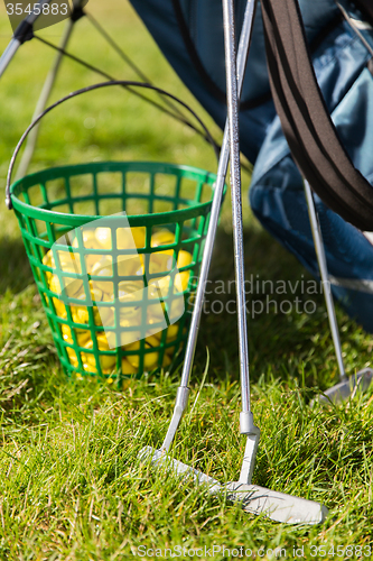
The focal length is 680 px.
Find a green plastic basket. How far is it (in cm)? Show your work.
Location: (103, 272)
Edges: (103, 83), (121, 379)
Size in the image = sqrt((121 - 103)^2 + (379 - 83)^2) = 297 px
Real size ≈ 35.7 cm
Depth = focal length * real size / size in the image = 680 * 35.7 / 297 = 81.7 cm
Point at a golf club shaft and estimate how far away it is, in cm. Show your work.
Location: (325, 276)
Edges: (305, 180), (343, 379)
Size in the image = sqrt((343 - 305)^2 + (379 - 180)^2) = 203 px
Real size ≈ 24.4 cm
Depth = focal length * real size / size in the image = 680 * 24.4 / 203 = 81.7 cm
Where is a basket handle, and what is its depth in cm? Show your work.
Location: (91, 89)
Edges: (17, 145), (180, 100)
Size in the image = sqrt((180 - 17)^2 + (145 - 100)^2) = 169 px
Real size ≈ 19.4 cm
Depth = focal length * real size / size in the image = 680 * 19.4 / 169 = 78.1 cm
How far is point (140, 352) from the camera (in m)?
0.828
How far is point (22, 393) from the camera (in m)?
0.834
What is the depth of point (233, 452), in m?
0.717
